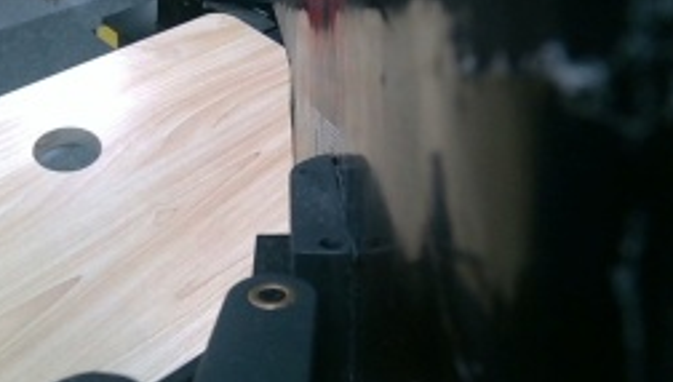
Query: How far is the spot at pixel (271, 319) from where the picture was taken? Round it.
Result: 0.07 m or so.
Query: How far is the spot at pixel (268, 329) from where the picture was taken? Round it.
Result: 0.07 m or so.
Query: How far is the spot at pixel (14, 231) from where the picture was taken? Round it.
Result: 0.37 m or so.
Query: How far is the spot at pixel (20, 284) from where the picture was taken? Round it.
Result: 0.35 m or so.
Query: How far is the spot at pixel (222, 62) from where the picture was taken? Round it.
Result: 0.55 m or so.
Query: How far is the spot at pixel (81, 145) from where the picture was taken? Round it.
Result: 0.44 m or so.
